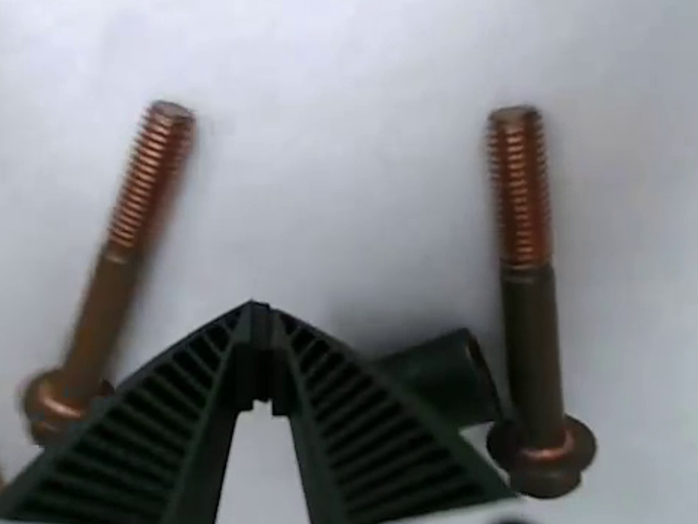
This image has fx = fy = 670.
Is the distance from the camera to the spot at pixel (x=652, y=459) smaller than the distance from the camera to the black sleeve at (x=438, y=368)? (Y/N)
N.
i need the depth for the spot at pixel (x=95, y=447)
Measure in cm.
About 9.2 centimetres.
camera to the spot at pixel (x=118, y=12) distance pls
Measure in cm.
It's about 11.9 centimetres away.
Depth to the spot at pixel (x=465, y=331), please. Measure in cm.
It's roughly 13.2 centimetres from the lens.
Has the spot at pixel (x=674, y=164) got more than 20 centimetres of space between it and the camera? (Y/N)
N.
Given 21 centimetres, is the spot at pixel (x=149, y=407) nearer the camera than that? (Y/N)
Y.
